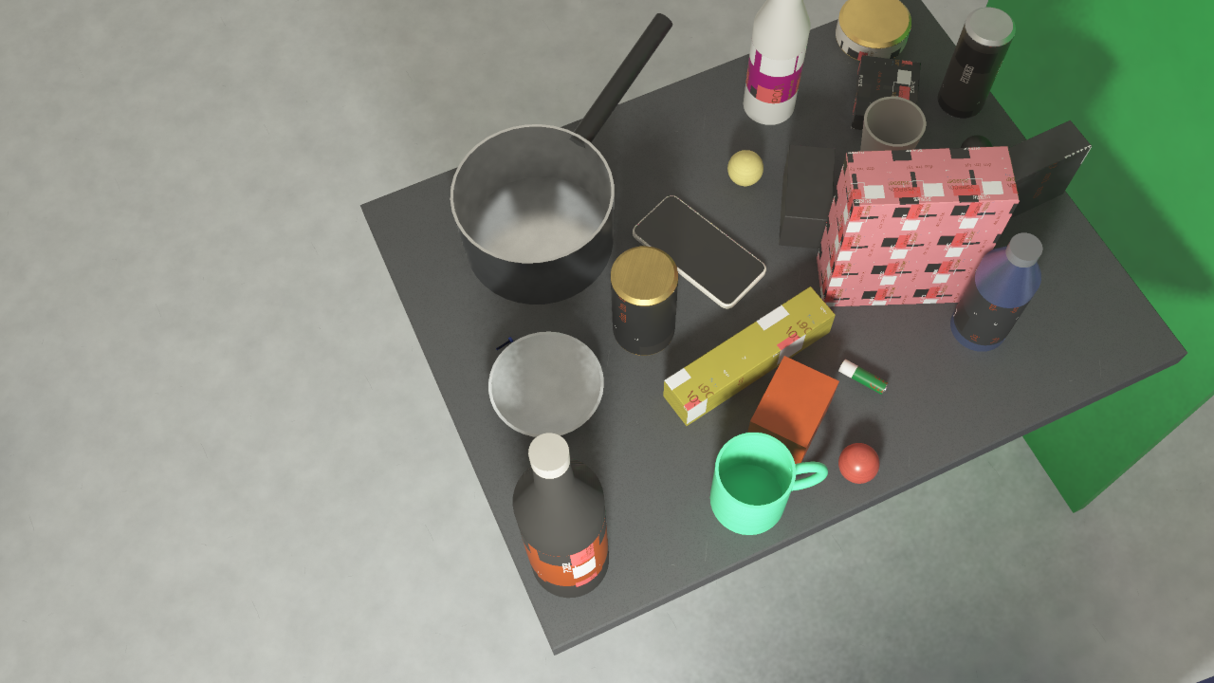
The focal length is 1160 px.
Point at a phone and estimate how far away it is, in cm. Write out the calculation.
Location: (700, 251)
Opposite edges: (649, 211), (748, 290)
Span in the image = √((748 - 649)² + (290 - 211)²) = 127 px
Real span ≈ 14.3 cm
Distance = focal length · real span / span in the image = 1160 · 14.3 / 127 = 130.6 cm
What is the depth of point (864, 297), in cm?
121.9
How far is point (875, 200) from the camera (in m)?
1.057
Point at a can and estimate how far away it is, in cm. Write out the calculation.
Location: (976, 62)
Opposite edges: (953, 53), (998, 71)
Span in the image = √((998 - 953)² + (71 - 53)²) = 48 px
Real span ≈ 5.2 cm
Distance = focal length · real span / span in the image = 1160 · 5.2 / 48 = 125.7 cm
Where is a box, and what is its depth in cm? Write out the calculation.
Location: (806, 195)
Opposite edges: (803, 247), (810, 147)
Span in the image = √((810 - 803)² + (247 - 147)²) = 100 px
Real span ≈ 10.8 cm
Distance = focal length · real span / span in the image = 1160 · 10.8 / 100 = 125.3 cm
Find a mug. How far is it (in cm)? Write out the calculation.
Location: (757, 482)
Opposite edges: (716, 515), (787, 449)
Span in the image = √((787 - 716)² + (515 - 449)²) = 97 px
Real span ≈ 9.2 cm
Distance = focal length · real span / span in the image = 1160 · 9.2 / 97 = 110.0 cm
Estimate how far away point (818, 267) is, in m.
1.250
